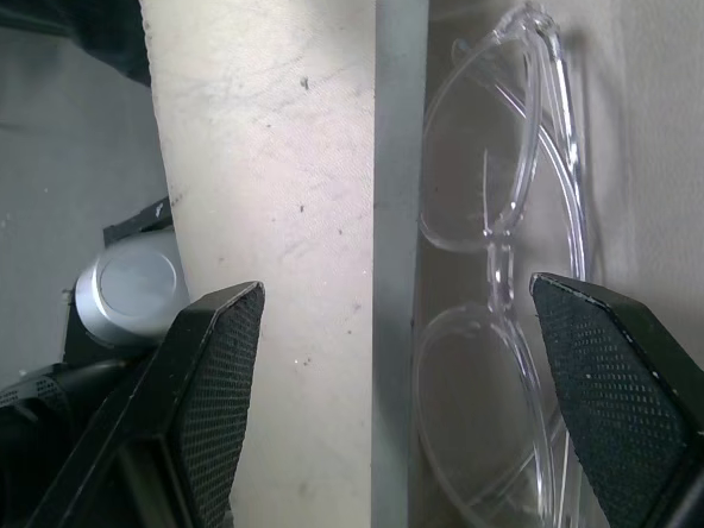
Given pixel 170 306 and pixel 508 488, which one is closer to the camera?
pixel 508 488

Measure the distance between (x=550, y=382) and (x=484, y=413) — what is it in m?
0.017

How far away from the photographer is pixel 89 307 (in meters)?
0.297

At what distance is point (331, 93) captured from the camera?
142 mm

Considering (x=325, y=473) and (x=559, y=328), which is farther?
(x=325, y=473)

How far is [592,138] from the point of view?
0.106m

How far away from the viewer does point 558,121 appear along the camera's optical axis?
10.9cm

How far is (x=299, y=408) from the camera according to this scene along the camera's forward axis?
0.142 meters

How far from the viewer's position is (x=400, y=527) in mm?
104

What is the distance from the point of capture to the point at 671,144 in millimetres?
98

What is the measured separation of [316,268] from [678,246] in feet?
0.297

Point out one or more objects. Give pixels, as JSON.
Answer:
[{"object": "clear glasses", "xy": [498, 283]}]

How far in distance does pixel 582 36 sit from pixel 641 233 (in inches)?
1.88

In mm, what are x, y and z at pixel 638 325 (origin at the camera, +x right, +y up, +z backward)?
(44, -9, -72)

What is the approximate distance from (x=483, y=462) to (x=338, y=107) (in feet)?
0.343

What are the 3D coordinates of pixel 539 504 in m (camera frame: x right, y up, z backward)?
(0.042, -0.055, -0.106)

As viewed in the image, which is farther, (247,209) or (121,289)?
(121,289)

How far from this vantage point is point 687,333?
0.094 m
